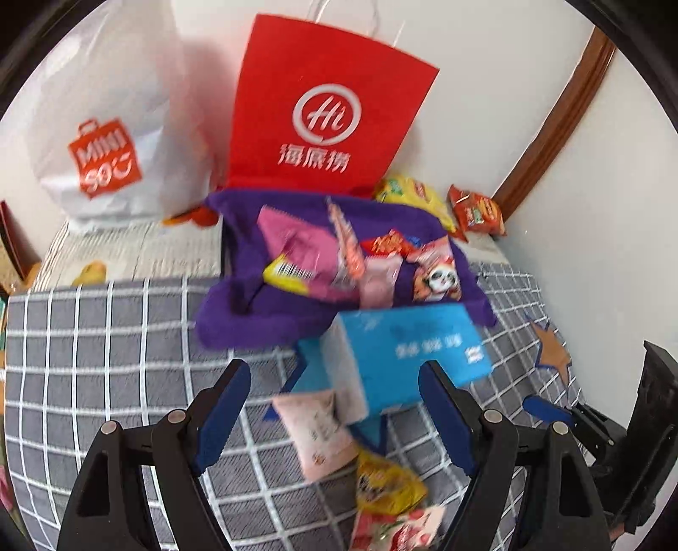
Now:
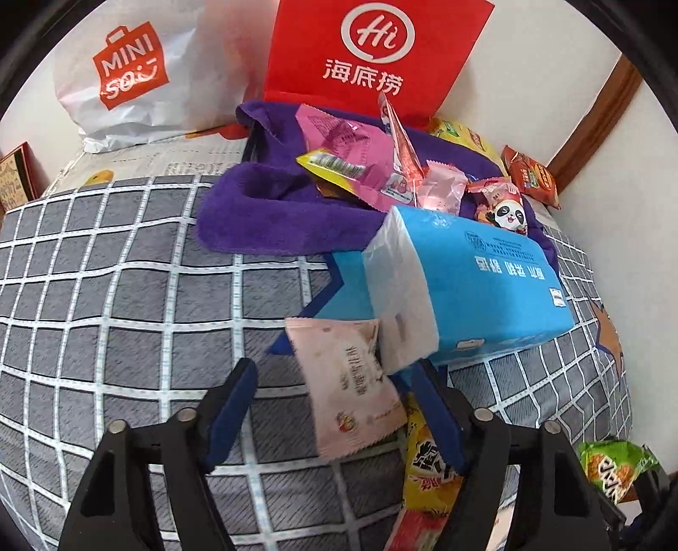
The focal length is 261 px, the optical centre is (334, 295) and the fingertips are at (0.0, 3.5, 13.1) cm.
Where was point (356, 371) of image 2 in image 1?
[321, 427]
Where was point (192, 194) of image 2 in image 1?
[184, 298]
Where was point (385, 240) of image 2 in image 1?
[333, 337]
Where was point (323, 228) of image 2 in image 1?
[289, 330]
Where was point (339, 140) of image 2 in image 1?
[294, 249]
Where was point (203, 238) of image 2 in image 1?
[202, 341]
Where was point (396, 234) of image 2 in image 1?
[340, 339]
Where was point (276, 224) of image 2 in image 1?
[256, 331]
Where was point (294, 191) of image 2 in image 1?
[263, 288]
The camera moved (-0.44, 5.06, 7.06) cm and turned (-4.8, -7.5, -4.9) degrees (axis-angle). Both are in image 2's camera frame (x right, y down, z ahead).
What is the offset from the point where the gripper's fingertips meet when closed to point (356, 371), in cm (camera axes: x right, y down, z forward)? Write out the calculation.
Same point in image 1: (321, 427)
Lens distortion: too large to triangulate
Depth ~ 12.1 cm
Right of the camera ~ 1.1 cm
Down from the camera ~ 3.7 cm
From the fingertips = (right, down, depth) - fingertips = (1.1, 3.7, 12.1) - (0.0, 3.5, 13.1) = (1.1, 0.2, -1.0) cm
Between the fingers? yes
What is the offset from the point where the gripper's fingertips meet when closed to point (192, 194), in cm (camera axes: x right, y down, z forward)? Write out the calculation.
Same point in image 1: (184, 298)
Lens distortion: too large to triangulate
Depth ~ 17.0 cm
Right of the camera ~ -11.0 cm
Down from the camera ~ -7.8 cm
From the fingertips = (right, down, depth) - fingertips = (-11.0, -7.8, 17.0) - (0.0, 3.5, 13.1) = (-11.0, -11.3, 3.9) cm
Between the fingers? no
